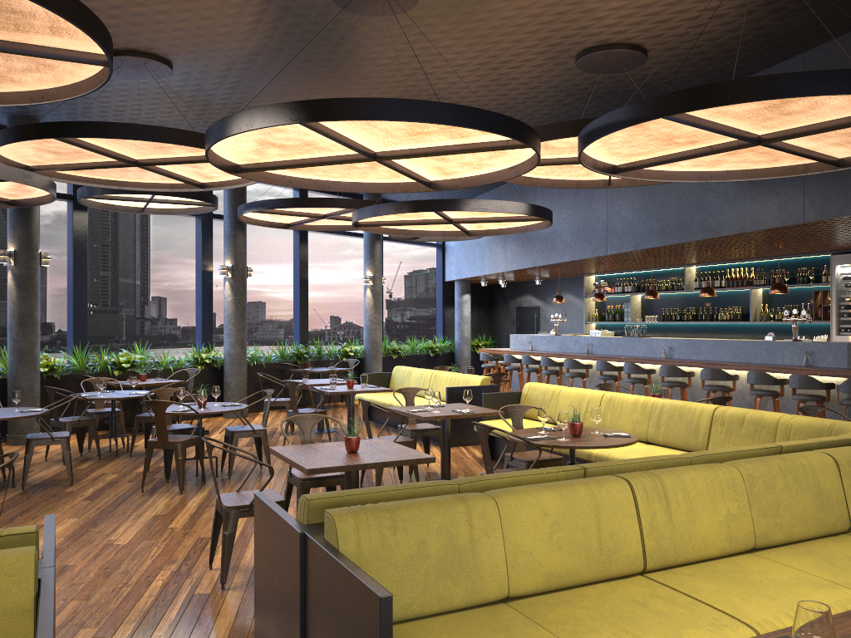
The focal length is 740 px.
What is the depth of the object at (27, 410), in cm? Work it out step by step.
Edges: (16, 409), (43, 410)
Actual size: about 27.6 cm
Size in pixels = sqrt((43 - 16)^2 + (410 - 409)^2) = 27 px
Depth = focal length * actual size / size in pixels = 740 * 27.6 / 27 = 756.4 cm
